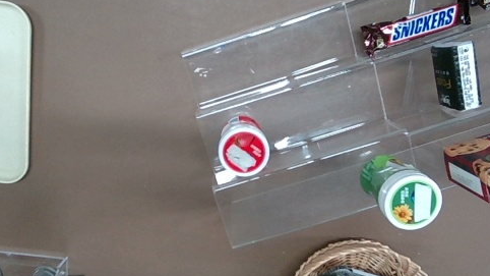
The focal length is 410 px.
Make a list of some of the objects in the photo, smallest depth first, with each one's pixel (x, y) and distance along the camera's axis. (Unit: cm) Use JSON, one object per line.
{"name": "white green-lidded jar", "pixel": [408, 198], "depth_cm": 35.6}
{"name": "white red-lidded bottle", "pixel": [244, 150], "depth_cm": 39.2}
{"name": "small black box", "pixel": [454, 65], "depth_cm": 43.0}

